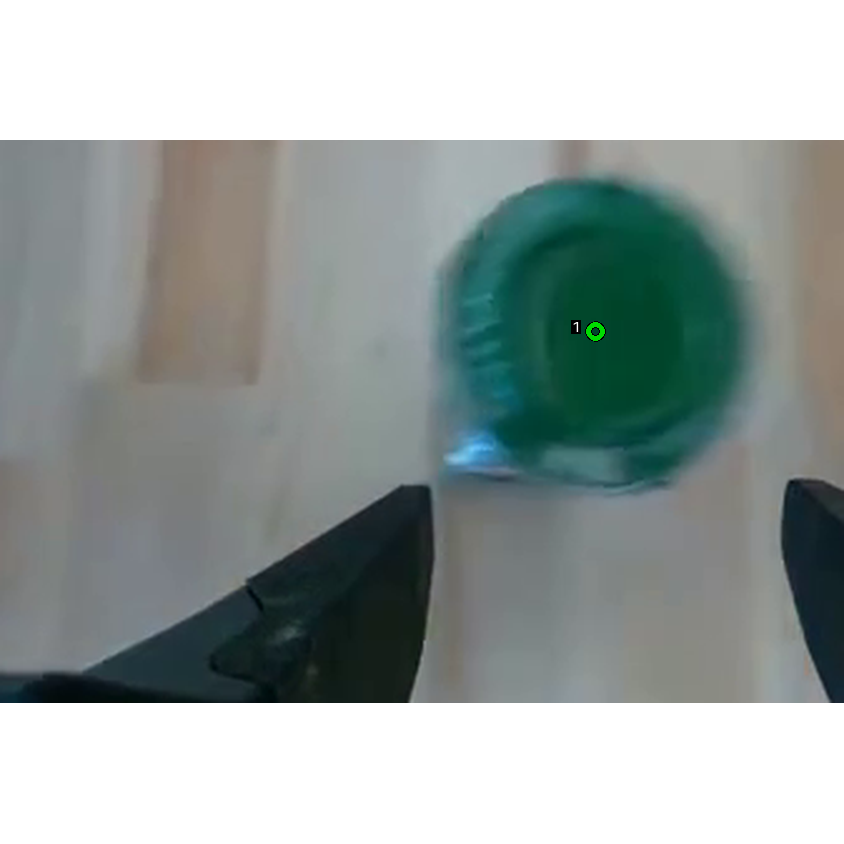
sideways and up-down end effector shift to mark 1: Left by 0.1in / up by 1.0in.
